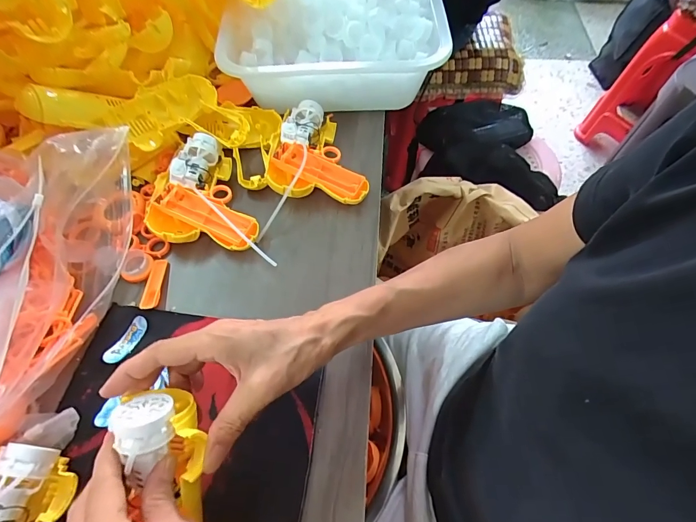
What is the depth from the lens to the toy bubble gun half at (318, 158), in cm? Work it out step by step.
Edge pixels: (294, 107), (356, 204)
True size across the view: about 14.6 cm
Size in the image = sqrt((356 - 294)^2 + (204 - 107)^2) = 115 px
Focal length: about 380 px
Distance = focal length * true size / size in the image = 380 * 14.6 / 115 = 48.2 cm
